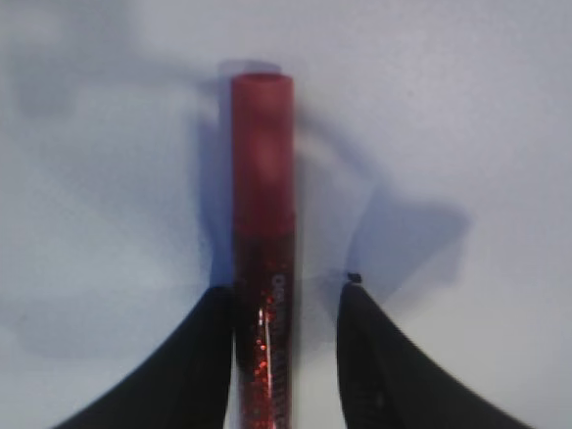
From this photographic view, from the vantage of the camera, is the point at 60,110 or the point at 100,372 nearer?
the point at 60,110

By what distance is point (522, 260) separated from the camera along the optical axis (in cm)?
12.0

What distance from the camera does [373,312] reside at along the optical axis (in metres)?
0.103

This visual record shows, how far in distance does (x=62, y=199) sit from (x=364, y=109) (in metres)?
0.069

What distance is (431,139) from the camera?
0.105 m

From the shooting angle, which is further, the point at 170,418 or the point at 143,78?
the point at 143,78

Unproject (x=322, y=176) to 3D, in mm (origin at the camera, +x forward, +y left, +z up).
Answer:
(107, -8, 8)

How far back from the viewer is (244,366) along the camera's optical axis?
108mm

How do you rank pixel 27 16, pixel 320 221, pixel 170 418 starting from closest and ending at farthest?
pixel 170 418 → pixel 27 16 → pixel 320 221

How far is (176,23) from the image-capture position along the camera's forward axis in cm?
9.1

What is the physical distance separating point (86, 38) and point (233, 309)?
6.3 centimetres

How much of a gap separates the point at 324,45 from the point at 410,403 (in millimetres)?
66

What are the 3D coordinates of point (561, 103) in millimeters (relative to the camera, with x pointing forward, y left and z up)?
(103, -58, 24)

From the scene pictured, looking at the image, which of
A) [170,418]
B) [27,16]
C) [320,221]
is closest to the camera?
[170,418]

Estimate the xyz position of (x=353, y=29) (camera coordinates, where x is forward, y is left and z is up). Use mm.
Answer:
(94, -13, 36)

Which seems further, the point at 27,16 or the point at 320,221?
the point at 320,221

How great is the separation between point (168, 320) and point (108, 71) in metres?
0.062

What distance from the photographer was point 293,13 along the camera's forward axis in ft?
0.300

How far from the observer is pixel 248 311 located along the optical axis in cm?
10.2

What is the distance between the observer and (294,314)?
0.123 m

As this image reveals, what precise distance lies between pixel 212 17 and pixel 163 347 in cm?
6.3

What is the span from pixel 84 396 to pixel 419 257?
95mm

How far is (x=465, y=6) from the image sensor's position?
0.305 feet
